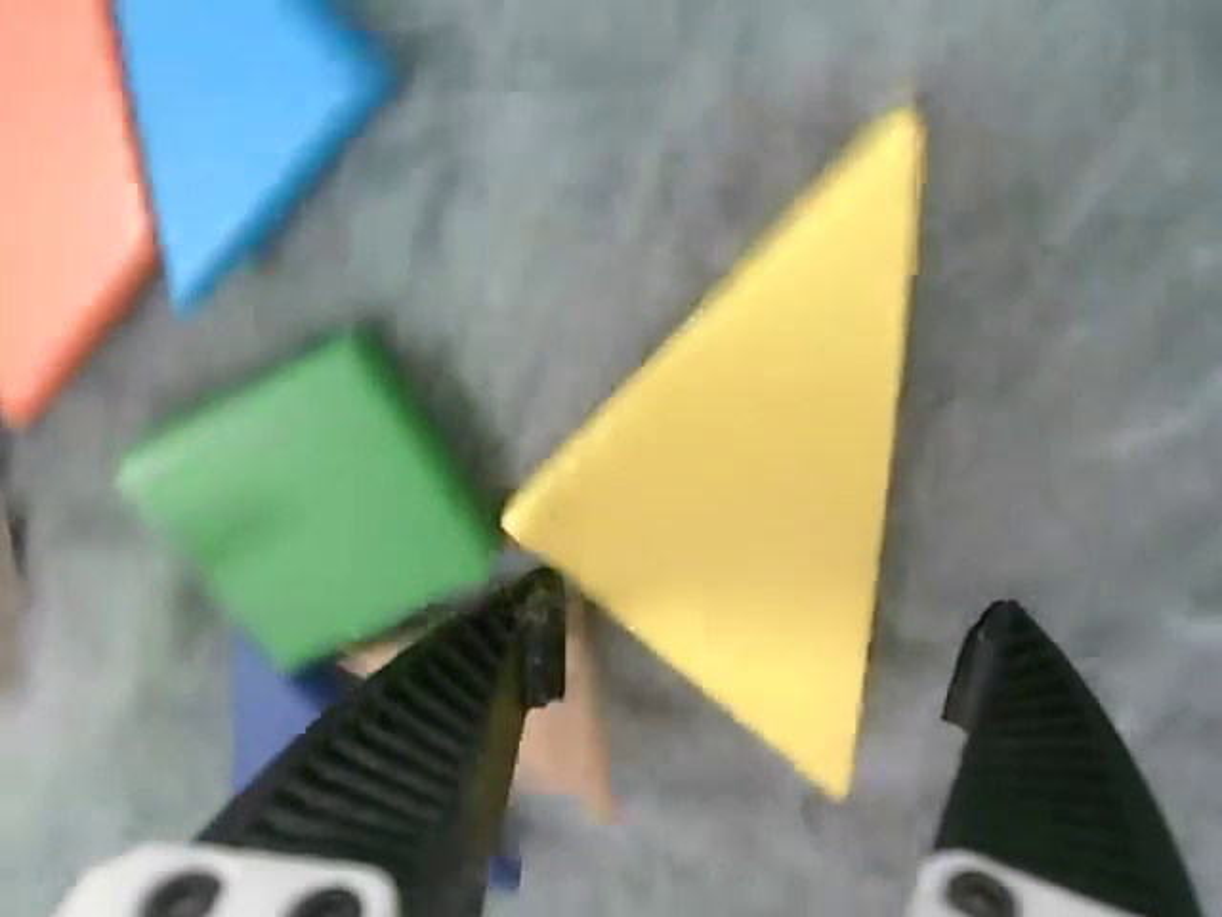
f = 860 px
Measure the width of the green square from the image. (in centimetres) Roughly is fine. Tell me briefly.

Just about 4 cm.

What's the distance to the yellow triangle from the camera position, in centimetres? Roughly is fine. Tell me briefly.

Looks like 10 cm.

